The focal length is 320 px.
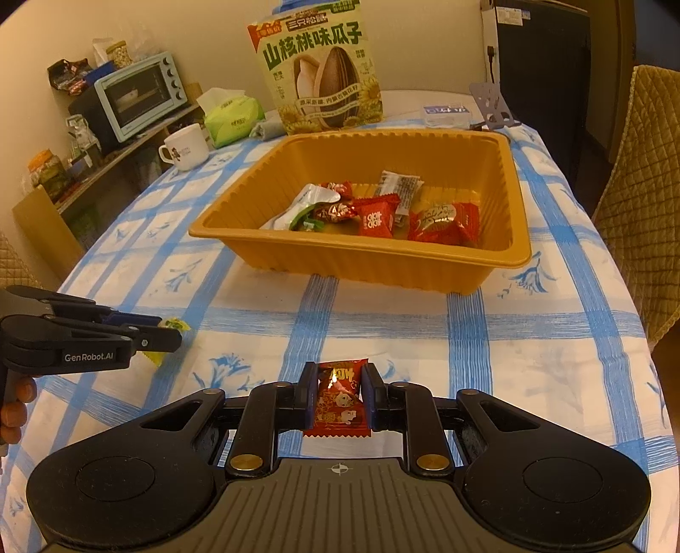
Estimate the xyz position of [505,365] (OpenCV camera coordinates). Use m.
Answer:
(0.112, 0.048, 0.191)

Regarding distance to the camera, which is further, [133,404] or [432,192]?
[432,192]

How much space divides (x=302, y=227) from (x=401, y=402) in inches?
9.72

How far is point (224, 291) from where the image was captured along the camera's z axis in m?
0.295

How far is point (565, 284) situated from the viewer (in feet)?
0.723

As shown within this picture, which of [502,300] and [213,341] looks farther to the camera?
[213,341]

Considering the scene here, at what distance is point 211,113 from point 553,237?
0.722 meters

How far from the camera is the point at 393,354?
0.216 meters

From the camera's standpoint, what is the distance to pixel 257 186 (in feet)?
1.074

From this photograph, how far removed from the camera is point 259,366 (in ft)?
0.755

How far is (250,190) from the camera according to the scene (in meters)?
0.320

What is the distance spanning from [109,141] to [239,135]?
757mm

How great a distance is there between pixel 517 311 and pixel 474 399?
0.167 metres

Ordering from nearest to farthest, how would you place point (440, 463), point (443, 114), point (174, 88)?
1. point (440, 463)
2. point (443, 114)
3. point (174, 88)

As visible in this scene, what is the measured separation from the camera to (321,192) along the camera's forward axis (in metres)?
0.334

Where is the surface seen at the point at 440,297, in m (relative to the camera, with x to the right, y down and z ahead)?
(0.079, 0.002, 0.241)

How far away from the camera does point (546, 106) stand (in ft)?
2.142

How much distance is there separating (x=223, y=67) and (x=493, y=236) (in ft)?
4.654

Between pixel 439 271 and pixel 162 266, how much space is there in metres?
0.327

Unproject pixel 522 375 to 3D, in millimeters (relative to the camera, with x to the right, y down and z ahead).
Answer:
(122, 54, 183)

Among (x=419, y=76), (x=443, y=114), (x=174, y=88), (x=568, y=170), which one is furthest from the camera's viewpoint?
(x=174, y=88)

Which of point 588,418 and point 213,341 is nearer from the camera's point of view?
point 588,418

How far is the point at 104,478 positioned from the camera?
0.041 m
